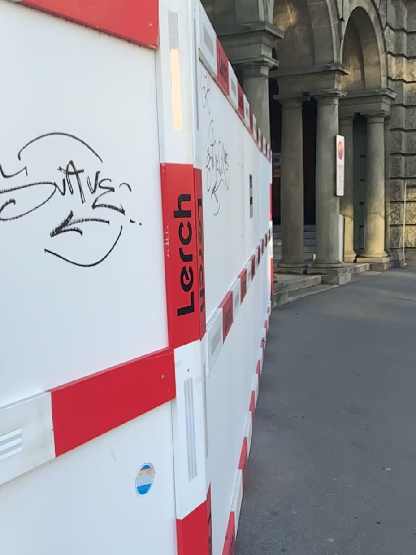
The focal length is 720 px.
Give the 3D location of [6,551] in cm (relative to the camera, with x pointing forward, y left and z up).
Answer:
(145, 41, -55)

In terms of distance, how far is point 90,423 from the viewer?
1.67m

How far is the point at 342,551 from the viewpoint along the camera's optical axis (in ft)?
10.1

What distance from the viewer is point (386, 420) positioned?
4782 millimetres

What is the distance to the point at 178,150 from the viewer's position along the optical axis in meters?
2.06

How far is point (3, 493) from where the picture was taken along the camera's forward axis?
1441 millimetres

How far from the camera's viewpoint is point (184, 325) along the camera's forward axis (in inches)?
80.9

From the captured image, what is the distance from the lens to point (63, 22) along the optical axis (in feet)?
5.14

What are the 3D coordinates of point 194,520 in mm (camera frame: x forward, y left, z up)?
(2099, 38, -717)

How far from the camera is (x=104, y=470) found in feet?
5.69

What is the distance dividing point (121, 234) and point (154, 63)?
456 mm

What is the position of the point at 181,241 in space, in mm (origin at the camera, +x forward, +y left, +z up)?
(2152, 79, 107)

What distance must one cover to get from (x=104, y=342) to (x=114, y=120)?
21.0 inches

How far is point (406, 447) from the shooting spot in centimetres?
430

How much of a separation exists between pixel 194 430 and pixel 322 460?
7.32ft
